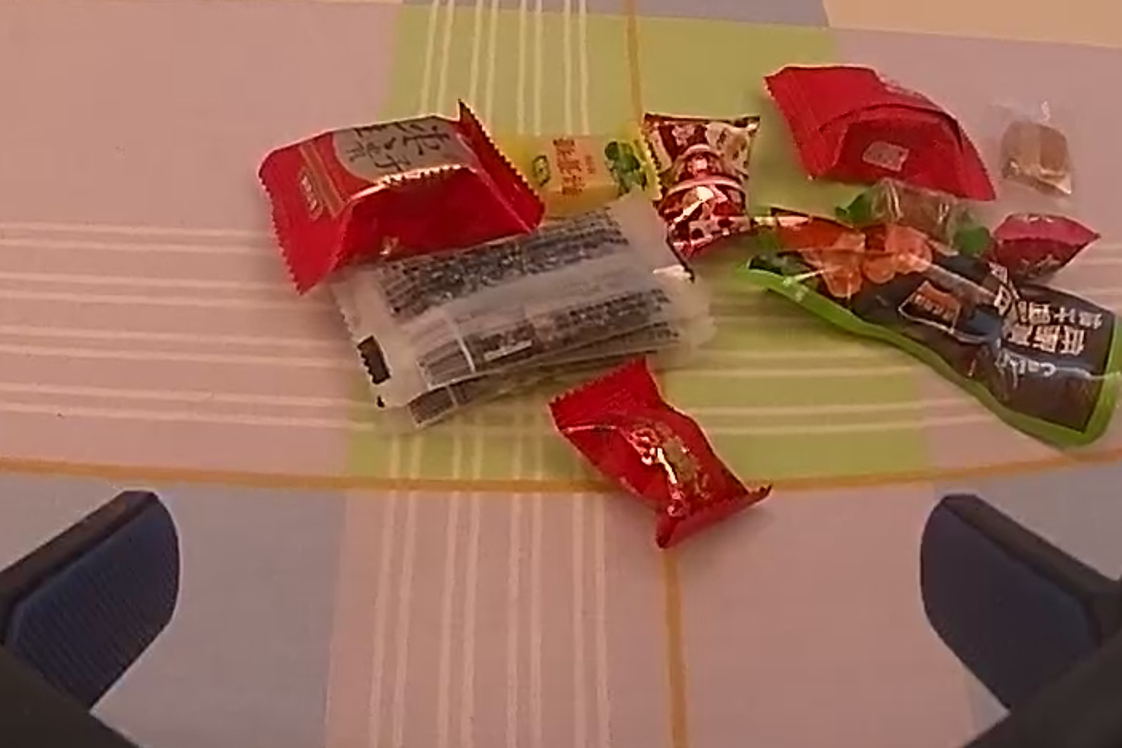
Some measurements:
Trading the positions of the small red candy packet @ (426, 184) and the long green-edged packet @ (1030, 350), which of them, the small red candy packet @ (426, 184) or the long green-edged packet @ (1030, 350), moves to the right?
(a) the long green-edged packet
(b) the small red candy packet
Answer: b
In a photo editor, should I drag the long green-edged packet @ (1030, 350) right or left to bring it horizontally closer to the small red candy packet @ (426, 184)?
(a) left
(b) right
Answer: a
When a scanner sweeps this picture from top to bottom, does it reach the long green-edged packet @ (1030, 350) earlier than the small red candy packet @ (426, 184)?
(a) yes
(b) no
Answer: b
